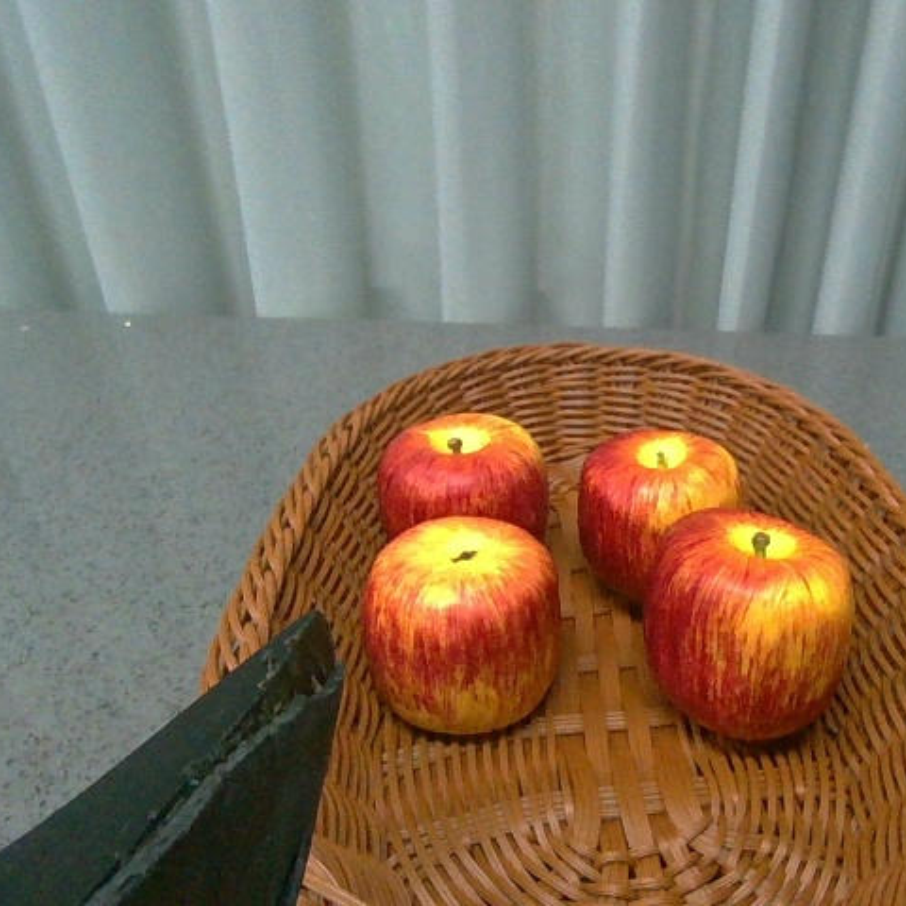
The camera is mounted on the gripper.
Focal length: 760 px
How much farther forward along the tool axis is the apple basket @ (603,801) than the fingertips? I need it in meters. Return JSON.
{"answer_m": 0.075}
